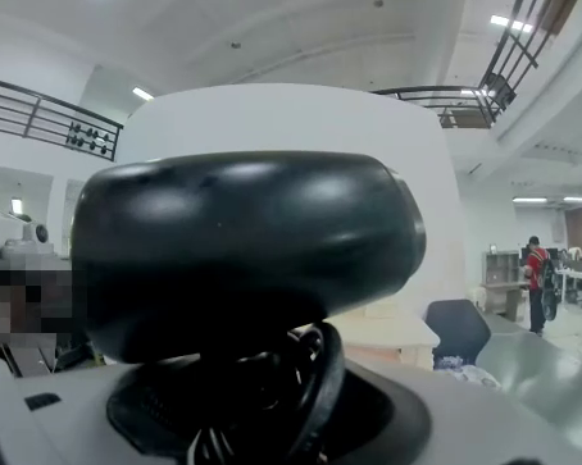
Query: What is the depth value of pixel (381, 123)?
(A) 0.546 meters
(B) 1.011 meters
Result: B
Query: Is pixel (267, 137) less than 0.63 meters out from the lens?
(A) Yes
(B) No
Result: B
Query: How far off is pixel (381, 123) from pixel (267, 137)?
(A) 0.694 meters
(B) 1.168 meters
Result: A
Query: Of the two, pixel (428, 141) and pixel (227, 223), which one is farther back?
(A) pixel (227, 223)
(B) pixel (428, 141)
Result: B
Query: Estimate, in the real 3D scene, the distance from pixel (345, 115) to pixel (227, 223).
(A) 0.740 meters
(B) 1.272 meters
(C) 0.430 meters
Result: B
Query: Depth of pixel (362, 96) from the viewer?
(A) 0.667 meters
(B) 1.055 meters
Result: B
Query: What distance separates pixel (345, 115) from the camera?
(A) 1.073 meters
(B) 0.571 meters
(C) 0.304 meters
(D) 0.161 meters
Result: A
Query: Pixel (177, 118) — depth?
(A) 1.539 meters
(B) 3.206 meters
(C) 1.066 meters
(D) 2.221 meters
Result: A
